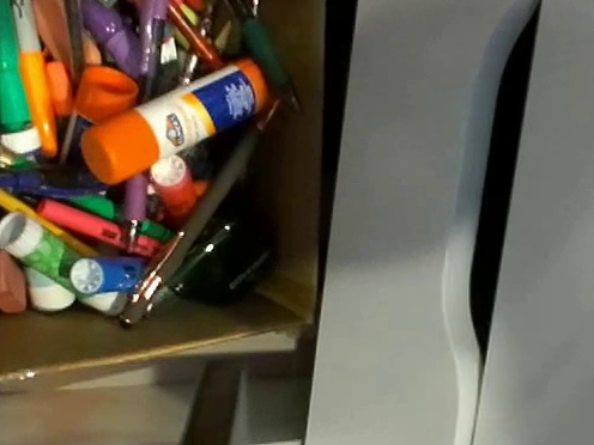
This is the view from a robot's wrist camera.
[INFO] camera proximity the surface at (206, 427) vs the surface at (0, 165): the surface at (206, 427)
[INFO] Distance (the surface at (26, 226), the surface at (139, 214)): 2.2in
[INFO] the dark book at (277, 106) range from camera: can't see any dark book
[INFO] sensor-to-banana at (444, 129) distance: not in view
